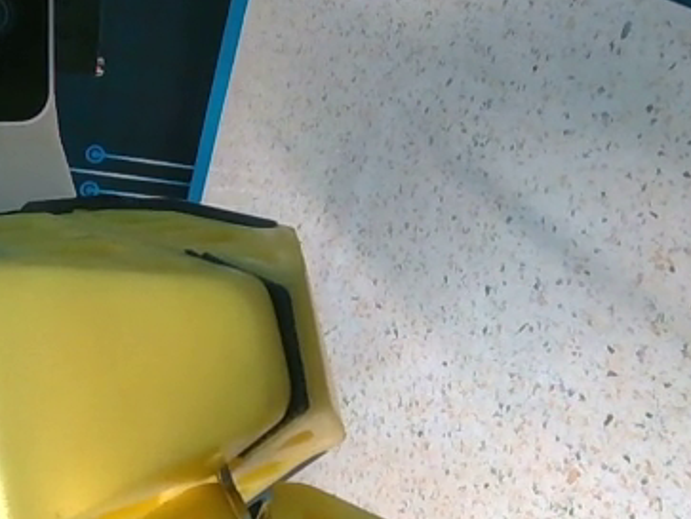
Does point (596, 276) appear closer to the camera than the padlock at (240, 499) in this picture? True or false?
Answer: False
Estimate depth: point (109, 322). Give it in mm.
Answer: 75 mm
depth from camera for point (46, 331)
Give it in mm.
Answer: 74 mm
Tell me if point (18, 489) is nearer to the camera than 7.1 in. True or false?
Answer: True
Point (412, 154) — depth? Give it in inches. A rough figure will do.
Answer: 14 in
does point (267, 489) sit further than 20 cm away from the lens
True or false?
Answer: False
